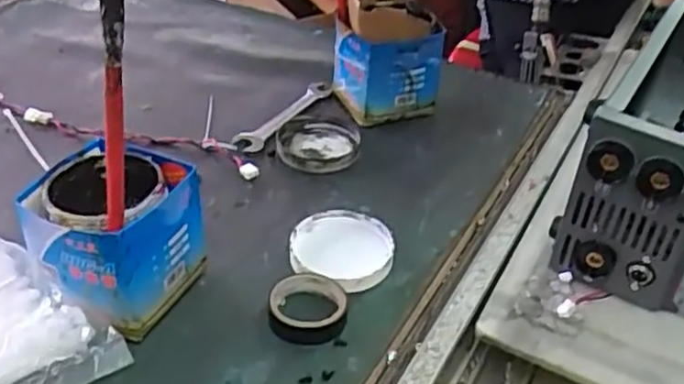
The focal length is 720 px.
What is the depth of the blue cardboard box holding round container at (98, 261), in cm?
53.8
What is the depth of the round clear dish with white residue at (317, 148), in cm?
74.9
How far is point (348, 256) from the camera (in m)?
0.603
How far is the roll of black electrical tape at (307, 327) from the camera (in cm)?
54.7
